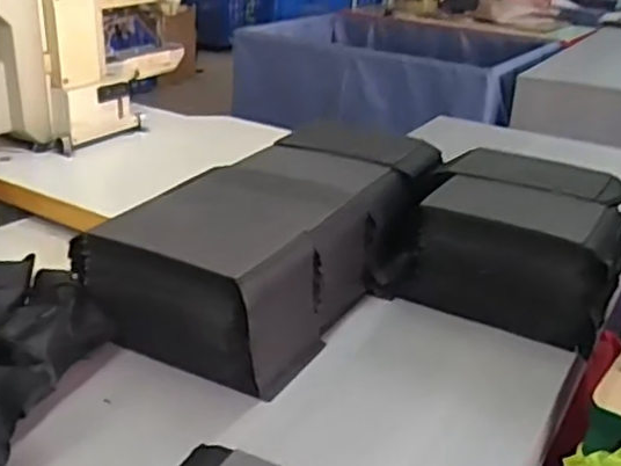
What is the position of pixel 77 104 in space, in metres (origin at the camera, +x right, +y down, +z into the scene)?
(-0.456, -0.250, 1.448)

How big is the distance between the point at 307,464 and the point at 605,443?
36.6 centimetres

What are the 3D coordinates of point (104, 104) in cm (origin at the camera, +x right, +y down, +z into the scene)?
(-40.8, -25.4, 147.4)

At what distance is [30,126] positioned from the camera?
143.4 centimetres

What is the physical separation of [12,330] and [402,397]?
1.514 feet

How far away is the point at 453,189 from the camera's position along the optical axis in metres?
1.08

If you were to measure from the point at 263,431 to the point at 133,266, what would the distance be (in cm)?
24.7

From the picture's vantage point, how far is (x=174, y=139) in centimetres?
156.7

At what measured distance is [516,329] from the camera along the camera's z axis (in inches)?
41.08

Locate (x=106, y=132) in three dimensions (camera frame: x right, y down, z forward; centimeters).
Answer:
(-41.5, -20.4, 150.9)

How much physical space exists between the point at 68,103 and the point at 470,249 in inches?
33.53

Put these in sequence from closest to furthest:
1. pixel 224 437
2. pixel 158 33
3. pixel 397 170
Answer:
pixel 224 437 → pixel 397 170 → pixel 158 33

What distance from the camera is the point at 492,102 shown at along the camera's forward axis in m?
2.59

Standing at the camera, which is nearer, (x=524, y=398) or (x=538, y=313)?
(x=524, y=398)

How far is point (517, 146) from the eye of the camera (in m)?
1.76

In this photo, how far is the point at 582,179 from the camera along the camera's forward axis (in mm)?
1174

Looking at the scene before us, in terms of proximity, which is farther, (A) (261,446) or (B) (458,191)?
(B) (458,191)

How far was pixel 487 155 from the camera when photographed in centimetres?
125.3

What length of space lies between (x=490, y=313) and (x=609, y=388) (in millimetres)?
182

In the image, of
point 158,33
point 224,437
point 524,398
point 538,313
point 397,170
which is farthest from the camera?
point 158,33

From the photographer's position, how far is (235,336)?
859mm

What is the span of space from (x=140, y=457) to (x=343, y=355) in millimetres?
298

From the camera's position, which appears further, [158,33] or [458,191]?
[158,33]
